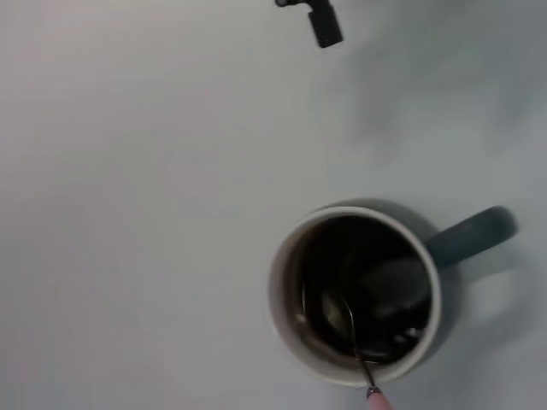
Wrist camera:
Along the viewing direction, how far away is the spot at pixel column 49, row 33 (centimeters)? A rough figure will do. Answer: about 41 centimetres
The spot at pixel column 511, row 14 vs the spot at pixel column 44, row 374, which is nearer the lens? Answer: the spot at pixel column 511, row 14
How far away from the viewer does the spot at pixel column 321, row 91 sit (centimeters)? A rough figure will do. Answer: about 33 centimetres
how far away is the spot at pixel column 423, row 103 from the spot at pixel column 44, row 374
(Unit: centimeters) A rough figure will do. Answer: about 33 centimetres
